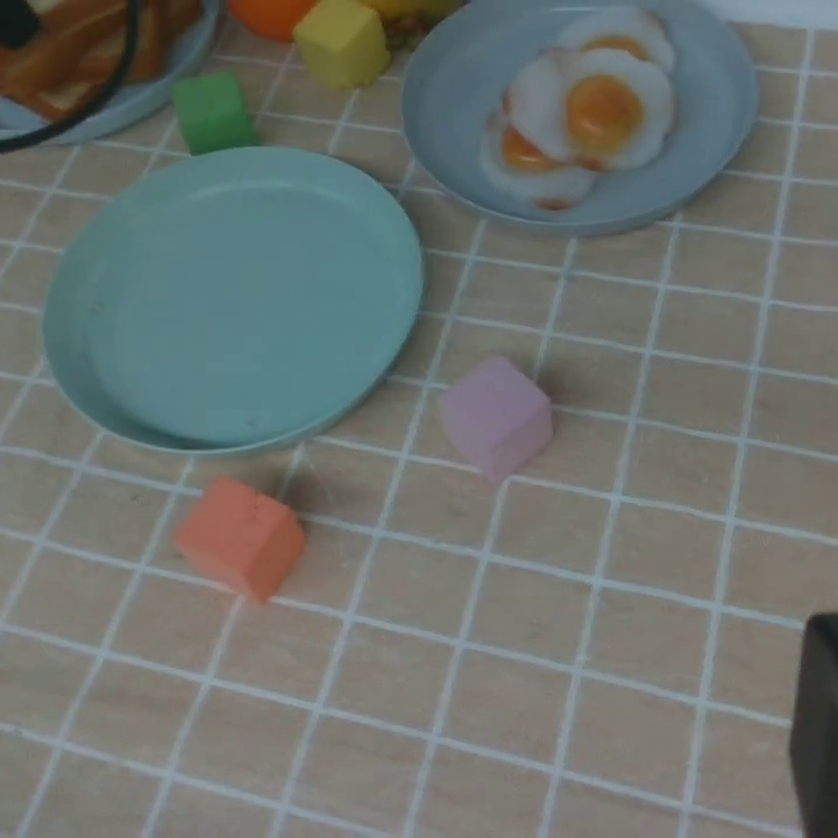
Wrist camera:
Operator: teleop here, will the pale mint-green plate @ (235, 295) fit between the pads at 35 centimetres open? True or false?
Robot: True.
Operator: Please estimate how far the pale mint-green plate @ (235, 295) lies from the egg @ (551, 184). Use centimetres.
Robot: 16.9 centimetres.
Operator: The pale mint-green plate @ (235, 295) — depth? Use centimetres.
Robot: 53.6 centimetres.
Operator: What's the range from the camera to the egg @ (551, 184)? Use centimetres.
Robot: 53.3 centimetres.
